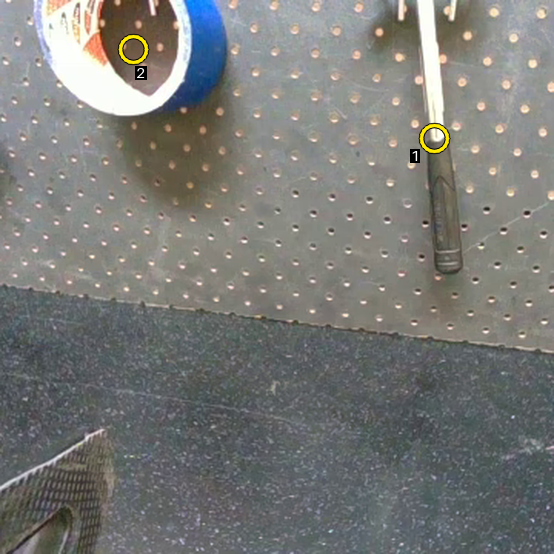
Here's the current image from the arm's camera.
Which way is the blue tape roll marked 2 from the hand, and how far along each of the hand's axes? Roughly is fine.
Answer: left 14cm, up 5cm, forward 28cm
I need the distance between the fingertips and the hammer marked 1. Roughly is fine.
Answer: 25cm
